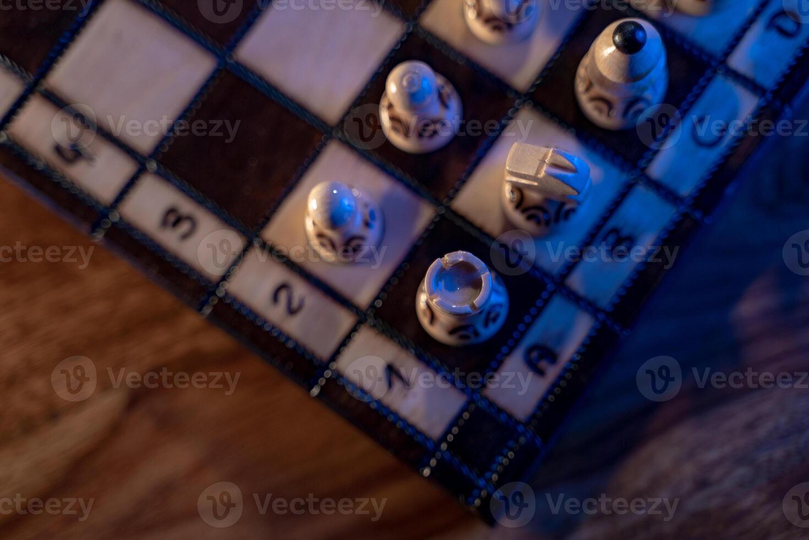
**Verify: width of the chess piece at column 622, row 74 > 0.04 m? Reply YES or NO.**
NO

